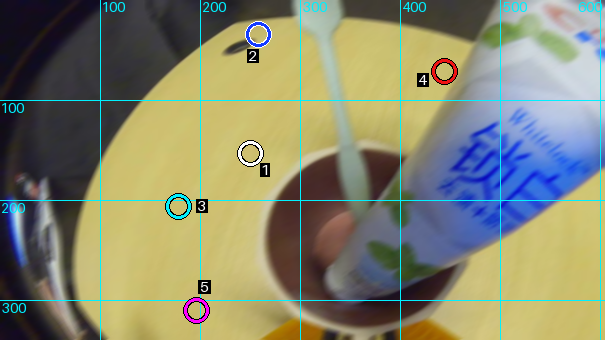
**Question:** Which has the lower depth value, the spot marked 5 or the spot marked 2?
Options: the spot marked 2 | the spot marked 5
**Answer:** the spot marked 5

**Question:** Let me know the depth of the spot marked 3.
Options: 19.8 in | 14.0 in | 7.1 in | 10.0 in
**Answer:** 10.0 in

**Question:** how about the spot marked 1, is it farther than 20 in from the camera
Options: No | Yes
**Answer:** No

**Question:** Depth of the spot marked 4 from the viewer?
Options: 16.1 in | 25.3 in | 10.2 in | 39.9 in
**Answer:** 10.2 in

